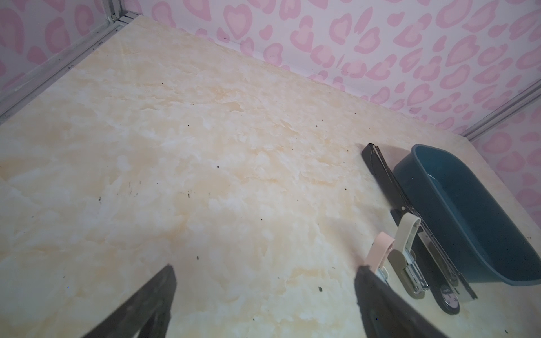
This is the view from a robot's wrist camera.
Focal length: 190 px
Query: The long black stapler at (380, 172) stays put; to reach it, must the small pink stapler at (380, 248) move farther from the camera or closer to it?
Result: farther
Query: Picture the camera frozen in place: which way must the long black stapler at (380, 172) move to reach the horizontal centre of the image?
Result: left
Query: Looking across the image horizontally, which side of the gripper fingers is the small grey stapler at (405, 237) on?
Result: right
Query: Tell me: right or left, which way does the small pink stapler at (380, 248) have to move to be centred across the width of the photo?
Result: left
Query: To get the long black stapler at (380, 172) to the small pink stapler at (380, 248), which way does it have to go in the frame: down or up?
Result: down
